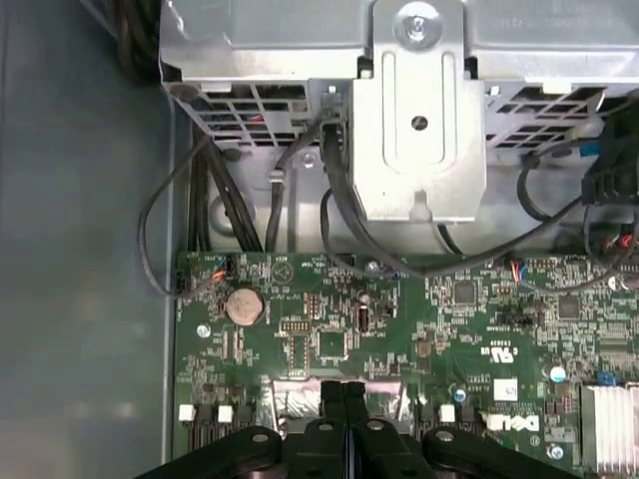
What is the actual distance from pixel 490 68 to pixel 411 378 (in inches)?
6.23

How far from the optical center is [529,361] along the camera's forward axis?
0.218 m

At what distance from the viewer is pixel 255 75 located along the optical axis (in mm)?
149

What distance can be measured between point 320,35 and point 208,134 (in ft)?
0.294

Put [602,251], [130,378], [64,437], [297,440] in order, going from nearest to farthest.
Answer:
1. [297,440]
2. [64,437]
3. [130,378]
4. [602,251]

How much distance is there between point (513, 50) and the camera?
0.481 ft

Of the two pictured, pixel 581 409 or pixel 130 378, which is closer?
pixel 130 378

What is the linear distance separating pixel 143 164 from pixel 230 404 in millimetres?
135

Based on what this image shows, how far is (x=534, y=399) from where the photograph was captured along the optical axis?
217 mm

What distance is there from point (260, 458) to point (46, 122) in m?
0.115

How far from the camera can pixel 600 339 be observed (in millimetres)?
218

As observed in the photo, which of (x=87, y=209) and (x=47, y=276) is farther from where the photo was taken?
(x=87, y=209)

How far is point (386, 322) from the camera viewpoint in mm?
221

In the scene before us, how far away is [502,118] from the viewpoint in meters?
0.185

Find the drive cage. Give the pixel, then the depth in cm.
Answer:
[419,109], 14.4 cm

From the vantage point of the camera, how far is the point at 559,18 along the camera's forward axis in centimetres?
14.6

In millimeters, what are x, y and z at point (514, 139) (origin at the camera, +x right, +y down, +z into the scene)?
(108, -57, 215)

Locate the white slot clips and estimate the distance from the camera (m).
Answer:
(226, 413), 0.202 m

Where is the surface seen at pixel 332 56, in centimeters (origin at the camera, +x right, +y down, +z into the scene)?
(0.6, -7.0, 14.8)
